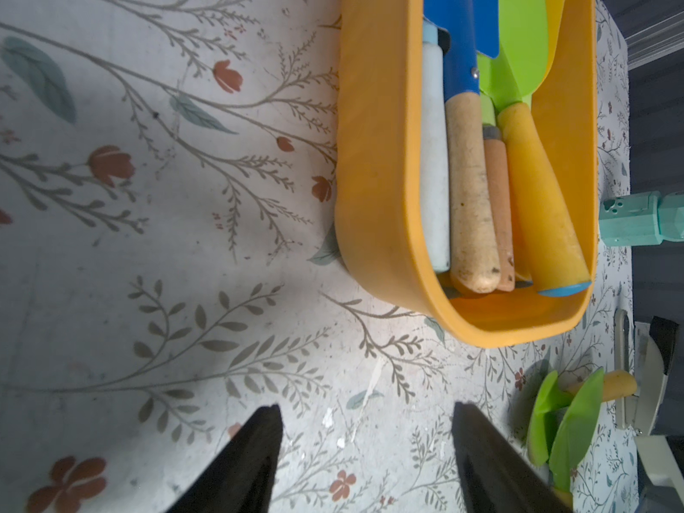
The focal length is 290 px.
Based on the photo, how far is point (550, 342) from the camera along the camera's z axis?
0.265 m

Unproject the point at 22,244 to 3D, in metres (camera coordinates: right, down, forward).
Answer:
(-0.091, -0.003, 0.089)

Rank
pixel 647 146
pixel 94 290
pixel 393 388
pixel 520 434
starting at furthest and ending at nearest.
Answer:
pixel 647 146 > pixel 520 434 > pixel 393 388 > pixel 94 290

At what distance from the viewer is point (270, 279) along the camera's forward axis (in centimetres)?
12.6

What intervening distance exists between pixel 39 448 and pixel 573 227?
0.735 feet

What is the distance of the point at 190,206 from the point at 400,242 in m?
0.078

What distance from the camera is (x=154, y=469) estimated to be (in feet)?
0.337

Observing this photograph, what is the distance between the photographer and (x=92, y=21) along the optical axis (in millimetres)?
98

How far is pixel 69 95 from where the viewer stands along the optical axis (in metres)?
0.095

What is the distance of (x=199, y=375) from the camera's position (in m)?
0.110

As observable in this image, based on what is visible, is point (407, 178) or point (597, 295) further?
point (597, 295)

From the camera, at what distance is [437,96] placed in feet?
0.440

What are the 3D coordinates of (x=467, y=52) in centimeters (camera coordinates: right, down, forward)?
(6.2, -9.4, 13.6)

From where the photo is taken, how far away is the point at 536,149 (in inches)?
5.91

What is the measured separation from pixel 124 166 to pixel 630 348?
56.9 cm

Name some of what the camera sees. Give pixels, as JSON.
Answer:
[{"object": "storage box", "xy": [380, 177]}]

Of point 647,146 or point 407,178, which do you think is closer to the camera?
point 407,178

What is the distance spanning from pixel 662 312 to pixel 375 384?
602 millimetres
